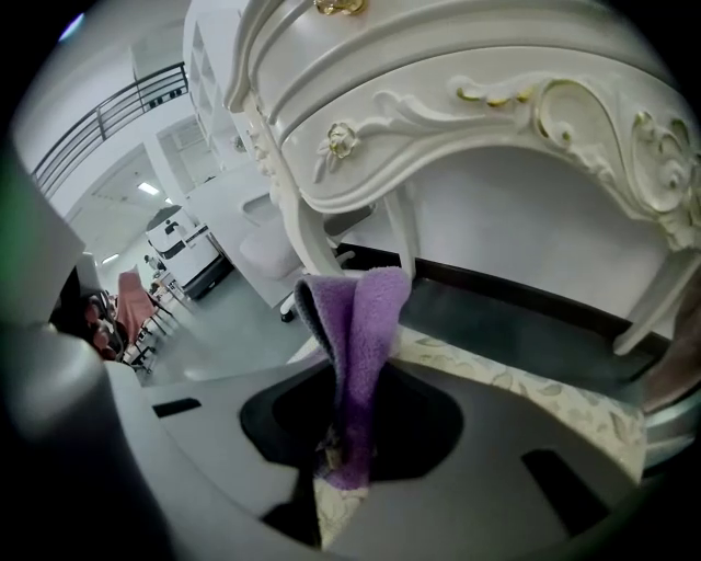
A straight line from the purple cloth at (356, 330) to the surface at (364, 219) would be 22.2 inches long.
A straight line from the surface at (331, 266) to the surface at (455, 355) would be 12.1 inches long.
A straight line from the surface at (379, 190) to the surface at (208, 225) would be 33.8 inches long.
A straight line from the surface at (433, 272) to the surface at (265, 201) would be 34.2 inches long.
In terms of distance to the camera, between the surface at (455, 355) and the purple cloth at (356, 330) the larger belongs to the surface at (455, 355).
